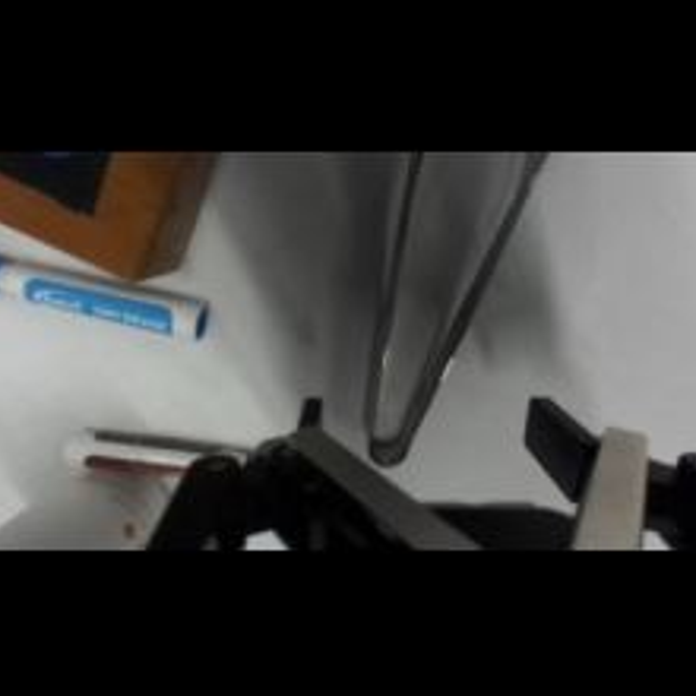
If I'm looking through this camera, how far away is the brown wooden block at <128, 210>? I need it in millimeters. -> It's about 147mm away.
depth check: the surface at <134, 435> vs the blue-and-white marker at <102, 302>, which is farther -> The surface at <134, 435>, it's more distant.
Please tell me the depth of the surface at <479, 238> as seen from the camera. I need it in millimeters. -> Depth: 183mm.
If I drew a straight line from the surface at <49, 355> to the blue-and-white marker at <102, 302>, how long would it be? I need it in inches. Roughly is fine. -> My estimate is 2in.
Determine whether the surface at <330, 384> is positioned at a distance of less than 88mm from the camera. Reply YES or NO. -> NO
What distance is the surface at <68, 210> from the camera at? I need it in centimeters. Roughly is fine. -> It's about 15cm away.
